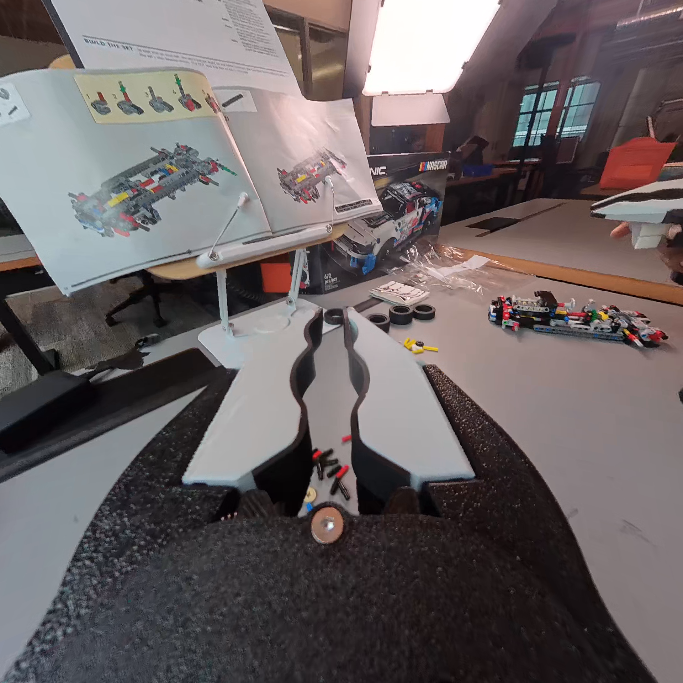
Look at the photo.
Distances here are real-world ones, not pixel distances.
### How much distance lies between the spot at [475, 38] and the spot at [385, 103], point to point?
18.6 cm

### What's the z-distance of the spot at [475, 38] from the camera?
52.8 cm

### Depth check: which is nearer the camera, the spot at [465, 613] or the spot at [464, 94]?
the spot at [465, 613]

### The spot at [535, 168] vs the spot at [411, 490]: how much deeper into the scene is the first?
384.9 cm

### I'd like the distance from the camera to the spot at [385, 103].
63.3 cm

